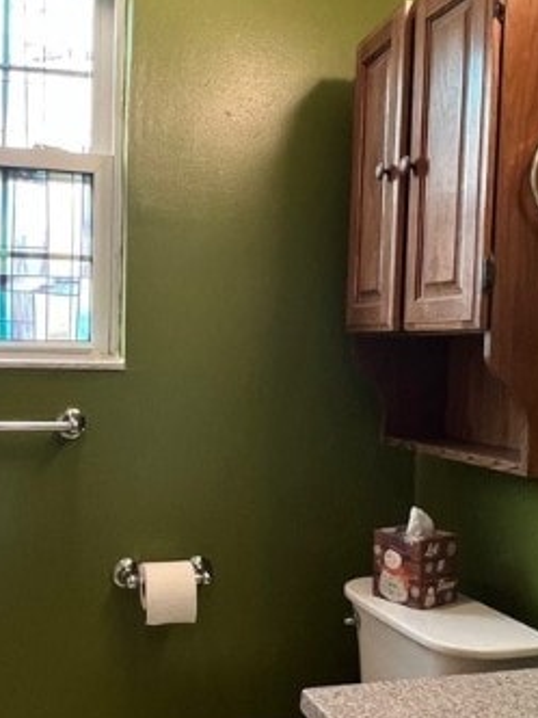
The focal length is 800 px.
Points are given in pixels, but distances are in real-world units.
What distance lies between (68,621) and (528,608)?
91cm

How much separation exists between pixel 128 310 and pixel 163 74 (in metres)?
0.50

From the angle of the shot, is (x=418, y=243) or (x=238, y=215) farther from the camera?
(x=238, y=215)

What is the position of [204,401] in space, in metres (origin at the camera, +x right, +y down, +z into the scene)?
(-0.15, 0.09, 1.74)

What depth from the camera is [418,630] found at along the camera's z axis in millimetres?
1444

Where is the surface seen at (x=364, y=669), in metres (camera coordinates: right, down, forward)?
(0.19, 0.64, 1.68)

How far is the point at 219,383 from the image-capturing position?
5.76ft

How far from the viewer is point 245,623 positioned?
1.78 meters

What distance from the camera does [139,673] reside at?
1.71 m

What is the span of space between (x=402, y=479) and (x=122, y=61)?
1120 millimetres

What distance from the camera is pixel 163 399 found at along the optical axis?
1.71 m

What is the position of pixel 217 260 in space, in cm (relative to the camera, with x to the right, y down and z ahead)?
(-12, -21, 175)

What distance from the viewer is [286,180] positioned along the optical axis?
5.90 ft

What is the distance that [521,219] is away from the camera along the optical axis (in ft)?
4.30

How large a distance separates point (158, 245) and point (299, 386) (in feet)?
1.44

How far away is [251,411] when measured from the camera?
5.84ft

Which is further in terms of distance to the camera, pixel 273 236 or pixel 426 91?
pixel 273 236

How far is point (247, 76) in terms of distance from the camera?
177 cm

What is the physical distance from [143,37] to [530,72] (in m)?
0.79

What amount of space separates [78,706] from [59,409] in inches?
25.4
